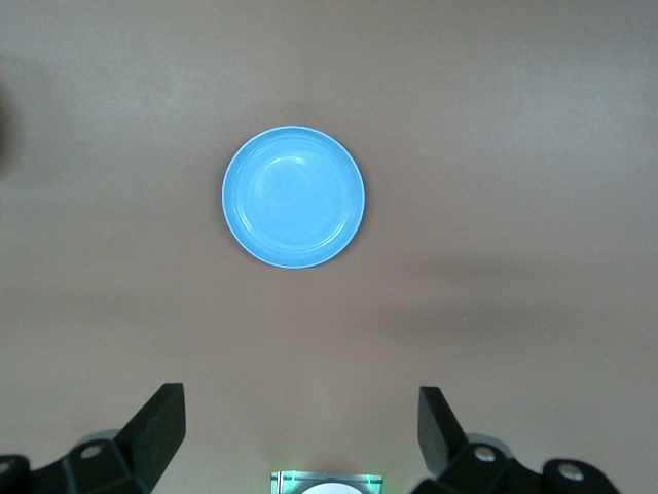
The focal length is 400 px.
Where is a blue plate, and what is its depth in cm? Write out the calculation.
Position in the image: (293, 195)
Endpoints: (222, 197), (364, 197)
Span in the image = 364 − 222 = 142 px
Actual span ≈ 20.0 cm
Distance = focal length × actual span ÷ span in the image = 400 × 20.0 ÷ 142 = 56.3 cm
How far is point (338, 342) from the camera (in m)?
0.622
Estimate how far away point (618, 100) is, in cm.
56.0
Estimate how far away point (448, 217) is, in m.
0.589
